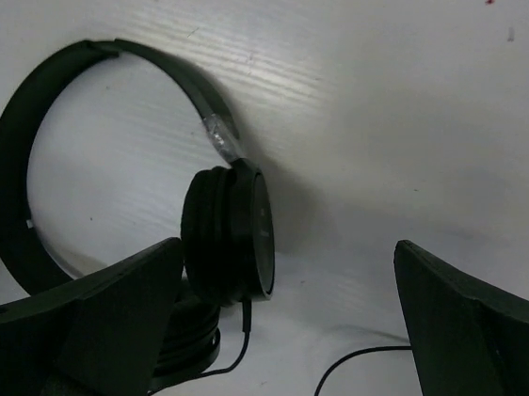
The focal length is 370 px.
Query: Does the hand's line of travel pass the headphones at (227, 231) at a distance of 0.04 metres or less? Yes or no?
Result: Yes
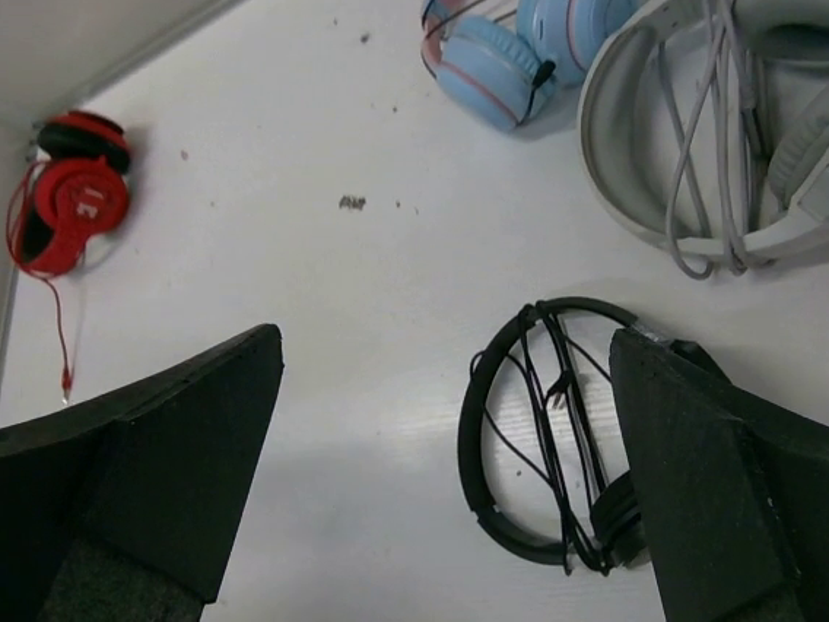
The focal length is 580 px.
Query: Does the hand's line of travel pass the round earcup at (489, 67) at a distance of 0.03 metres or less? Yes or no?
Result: No
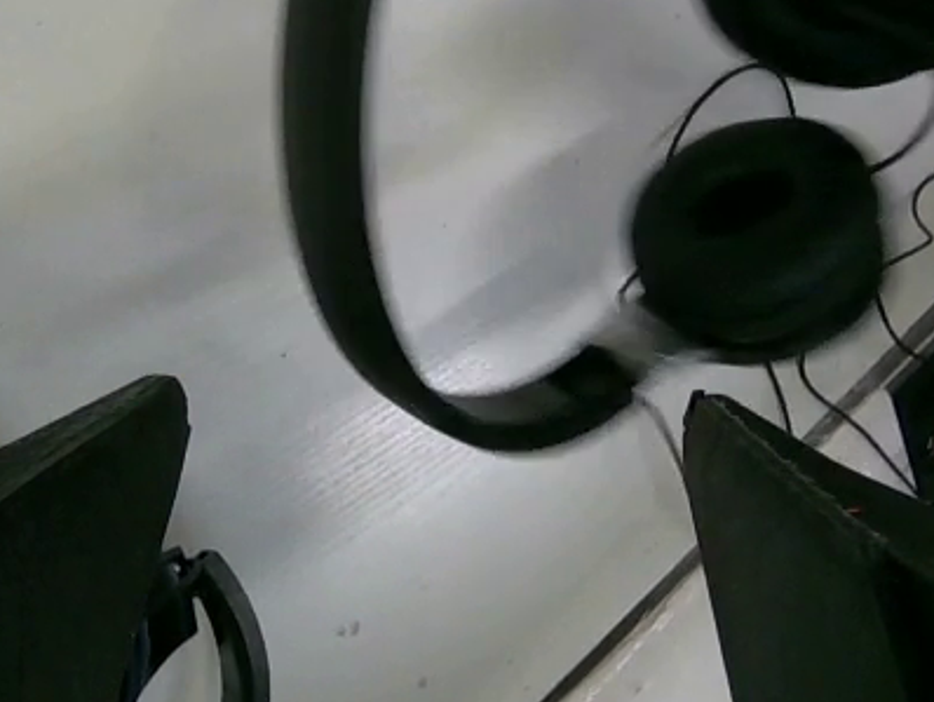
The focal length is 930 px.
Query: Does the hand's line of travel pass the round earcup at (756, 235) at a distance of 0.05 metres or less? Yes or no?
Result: No
